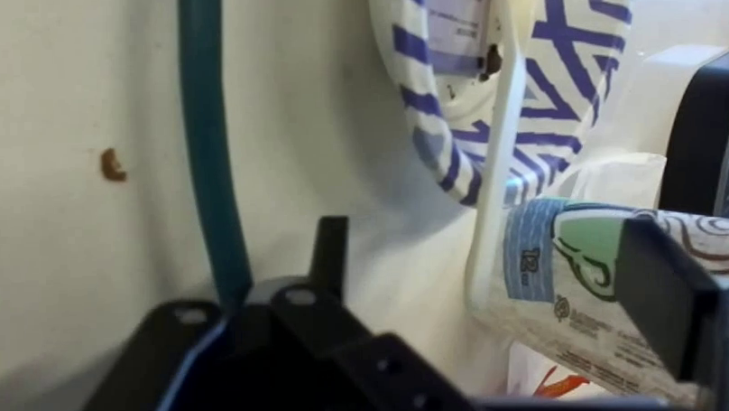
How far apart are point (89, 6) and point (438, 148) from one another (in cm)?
8.6

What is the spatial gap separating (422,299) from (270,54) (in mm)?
120

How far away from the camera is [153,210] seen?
0.489 ft

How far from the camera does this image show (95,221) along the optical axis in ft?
0.455

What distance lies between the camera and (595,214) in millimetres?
252

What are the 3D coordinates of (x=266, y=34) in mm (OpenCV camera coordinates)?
(-24, -42, 162)

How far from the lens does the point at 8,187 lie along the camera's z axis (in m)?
0.124

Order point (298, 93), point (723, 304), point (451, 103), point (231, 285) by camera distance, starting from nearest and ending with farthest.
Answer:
point (723, 304), point (231, 285), point (298, 93), point (451, 103)

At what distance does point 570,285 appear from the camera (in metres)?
0.240

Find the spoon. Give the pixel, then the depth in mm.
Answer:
(502, 115), 185 mm

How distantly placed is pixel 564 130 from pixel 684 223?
5.3 cm

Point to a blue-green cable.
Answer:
[200,33]

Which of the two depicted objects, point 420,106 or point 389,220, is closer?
point 420,106

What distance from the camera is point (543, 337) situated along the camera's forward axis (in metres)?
0.252

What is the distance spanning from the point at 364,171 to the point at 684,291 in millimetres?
100

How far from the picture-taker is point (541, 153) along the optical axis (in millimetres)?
224

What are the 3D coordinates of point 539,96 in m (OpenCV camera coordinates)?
(0.062, -0.039, 0.235)

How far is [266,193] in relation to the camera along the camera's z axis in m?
0.175

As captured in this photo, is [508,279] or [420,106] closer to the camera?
[420,106]
